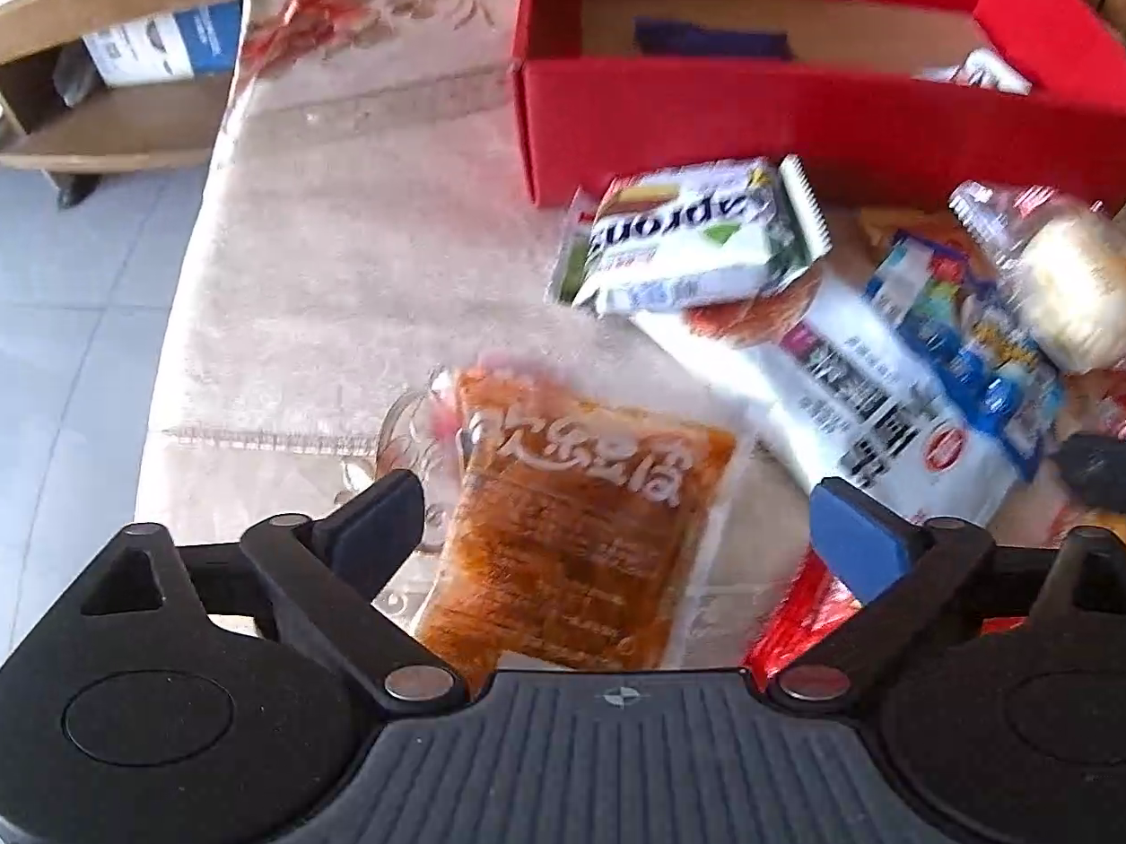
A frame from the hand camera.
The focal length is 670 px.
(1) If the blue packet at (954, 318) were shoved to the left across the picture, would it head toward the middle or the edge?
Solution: the middle
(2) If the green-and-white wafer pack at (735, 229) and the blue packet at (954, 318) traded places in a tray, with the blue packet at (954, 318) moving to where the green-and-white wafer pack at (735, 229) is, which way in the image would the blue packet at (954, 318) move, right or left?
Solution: left
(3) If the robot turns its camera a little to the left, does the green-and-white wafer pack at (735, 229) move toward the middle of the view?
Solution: no
